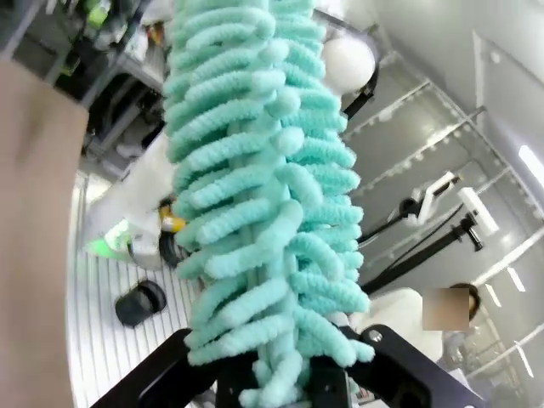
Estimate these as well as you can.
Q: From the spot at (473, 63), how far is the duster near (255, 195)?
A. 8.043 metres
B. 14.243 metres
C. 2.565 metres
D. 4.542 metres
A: C.
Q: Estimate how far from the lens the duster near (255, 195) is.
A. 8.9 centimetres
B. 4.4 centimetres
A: A.
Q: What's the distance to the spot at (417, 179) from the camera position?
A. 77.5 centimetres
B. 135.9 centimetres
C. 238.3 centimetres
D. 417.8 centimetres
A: C.
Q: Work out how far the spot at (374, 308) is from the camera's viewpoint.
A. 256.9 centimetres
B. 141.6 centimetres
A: B.
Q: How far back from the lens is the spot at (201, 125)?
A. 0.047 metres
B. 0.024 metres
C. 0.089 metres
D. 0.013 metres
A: C.
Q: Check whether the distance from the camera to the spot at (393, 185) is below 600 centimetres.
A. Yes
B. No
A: A.
